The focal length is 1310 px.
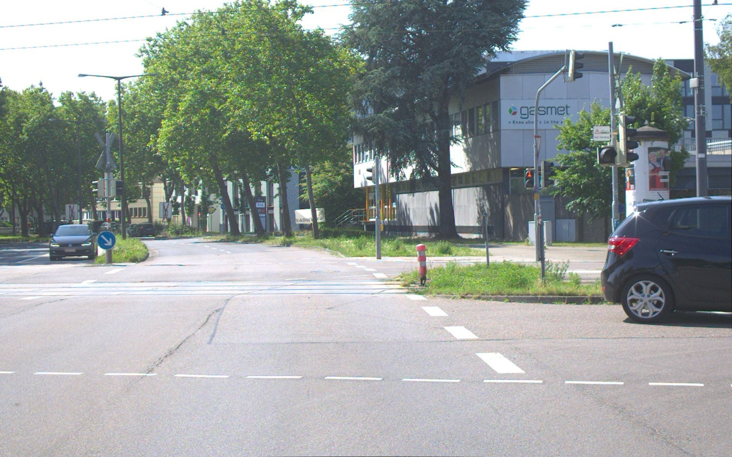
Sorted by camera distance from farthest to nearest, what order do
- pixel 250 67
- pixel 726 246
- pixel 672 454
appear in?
pixel 250 67 > pixel 726 246 > pixel 672 454

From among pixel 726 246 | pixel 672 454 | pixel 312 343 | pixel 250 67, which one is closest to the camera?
pixel 672 454

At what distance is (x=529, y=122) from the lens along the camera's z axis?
6647 cm

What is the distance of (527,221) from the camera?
2610 inches

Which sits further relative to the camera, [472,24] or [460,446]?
[472,24]

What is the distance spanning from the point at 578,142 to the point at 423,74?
17.5 m

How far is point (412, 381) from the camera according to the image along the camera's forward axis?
11.5 meters

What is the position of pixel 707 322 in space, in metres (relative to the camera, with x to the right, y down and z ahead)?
(4.39, 1.25, 16.69)

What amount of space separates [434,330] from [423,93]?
50838 millimetres

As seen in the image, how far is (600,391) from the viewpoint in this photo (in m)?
10.9

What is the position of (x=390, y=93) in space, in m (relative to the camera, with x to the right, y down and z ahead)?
(1.37, -6.45, 65.03)

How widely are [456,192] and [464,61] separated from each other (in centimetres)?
763

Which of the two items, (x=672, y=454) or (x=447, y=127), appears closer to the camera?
(x=672, y=454)

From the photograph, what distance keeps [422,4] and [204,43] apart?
15.8m

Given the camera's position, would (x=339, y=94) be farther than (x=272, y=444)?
Yes

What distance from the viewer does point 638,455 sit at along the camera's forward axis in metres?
8.10

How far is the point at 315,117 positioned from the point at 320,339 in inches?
1886

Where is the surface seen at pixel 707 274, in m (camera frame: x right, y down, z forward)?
(4.26, 0.62, 16.18)

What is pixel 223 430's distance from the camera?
9022 millimetres

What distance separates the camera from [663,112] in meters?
53.7

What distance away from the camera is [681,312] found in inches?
650

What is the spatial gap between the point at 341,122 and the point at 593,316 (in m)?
51.2

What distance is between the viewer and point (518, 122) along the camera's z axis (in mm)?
66468
